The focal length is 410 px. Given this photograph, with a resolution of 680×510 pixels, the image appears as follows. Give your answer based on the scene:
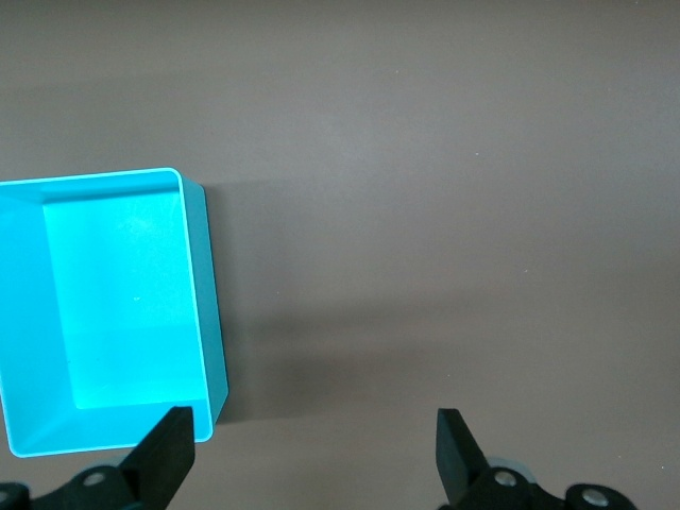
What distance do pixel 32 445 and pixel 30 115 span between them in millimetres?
346

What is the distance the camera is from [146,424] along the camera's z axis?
1.440 ft

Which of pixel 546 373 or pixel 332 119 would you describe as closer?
pixel 332 119

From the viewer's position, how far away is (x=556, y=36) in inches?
17.22

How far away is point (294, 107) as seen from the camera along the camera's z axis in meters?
0.434

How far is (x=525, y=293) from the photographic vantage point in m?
0.474

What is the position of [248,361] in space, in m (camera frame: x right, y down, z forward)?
(-0.112, 0.120, 0.484)

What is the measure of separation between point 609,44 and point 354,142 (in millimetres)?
296

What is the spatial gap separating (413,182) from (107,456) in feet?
1.619

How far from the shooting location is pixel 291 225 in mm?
451

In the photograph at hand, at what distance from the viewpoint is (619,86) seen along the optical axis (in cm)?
44.5

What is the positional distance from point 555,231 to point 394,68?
0.253 m

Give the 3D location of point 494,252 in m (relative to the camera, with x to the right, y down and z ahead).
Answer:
(0.171, -0.008, 0.464)

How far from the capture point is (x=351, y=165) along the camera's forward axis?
441 mm

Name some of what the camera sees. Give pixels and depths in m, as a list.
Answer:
- bin (208, 319): 0.414 m

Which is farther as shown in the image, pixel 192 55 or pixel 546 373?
pixel 546 373

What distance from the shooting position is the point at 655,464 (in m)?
0.514
